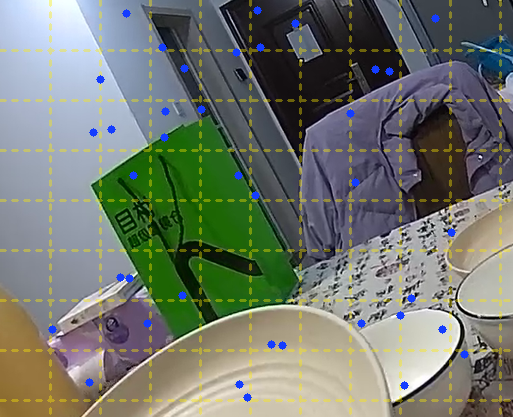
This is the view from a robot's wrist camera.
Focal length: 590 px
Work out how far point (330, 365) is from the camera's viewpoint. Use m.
0.19
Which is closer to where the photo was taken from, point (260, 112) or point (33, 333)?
point (33, 333)
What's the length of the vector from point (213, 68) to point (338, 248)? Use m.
3.45
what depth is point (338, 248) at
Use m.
1.42
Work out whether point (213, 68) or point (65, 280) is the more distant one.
point (213, 68)
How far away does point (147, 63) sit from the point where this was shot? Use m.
3.56
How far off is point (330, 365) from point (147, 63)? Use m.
3.58
